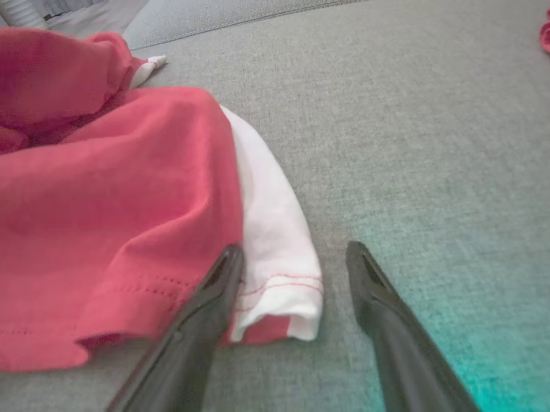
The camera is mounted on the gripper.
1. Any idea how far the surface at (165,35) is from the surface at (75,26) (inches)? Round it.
108
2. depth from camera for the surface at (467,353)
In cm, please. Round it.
7
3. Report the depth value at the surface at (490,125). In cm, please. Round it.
12
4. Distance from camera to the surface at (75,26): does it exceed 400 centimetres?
No
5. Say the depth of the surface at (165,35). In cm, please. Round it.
47
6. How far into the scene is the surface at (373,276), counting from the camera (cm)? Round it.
8
